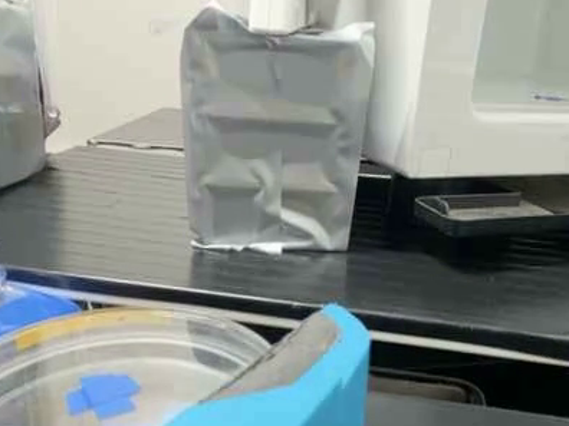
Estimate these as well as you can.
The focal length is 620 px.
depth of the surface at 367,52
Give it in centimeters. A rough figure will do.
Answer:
Approximately 31 centimeters.
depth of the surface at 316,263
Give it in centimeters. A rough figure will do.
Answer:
Approximately 33 centimeters.
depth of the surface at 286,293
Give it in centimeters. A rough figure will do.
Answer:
Approximately 29 centimeters.
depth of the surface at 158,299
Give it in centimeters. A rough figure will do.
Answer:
Approximately 30 centimeters.
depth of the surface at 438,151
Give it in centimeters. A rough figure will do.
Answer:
Approximately 34 centimeters.
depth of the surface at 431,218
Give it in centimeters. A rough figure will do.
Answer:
Approximately 32 centimeters.
